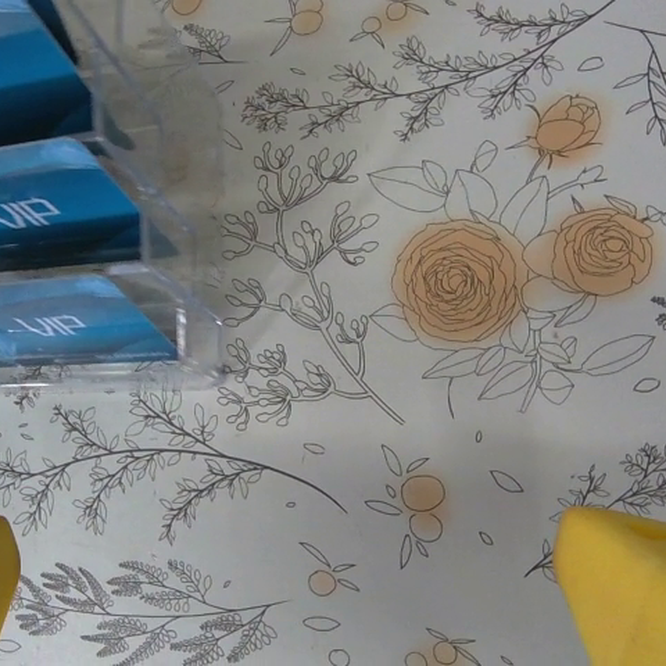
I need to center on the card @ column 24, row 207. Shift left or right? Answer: left
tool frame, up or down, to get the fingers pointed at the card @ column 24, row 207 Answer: up
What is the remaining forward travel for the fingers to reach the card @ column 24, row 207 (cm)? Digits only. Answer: 7.8
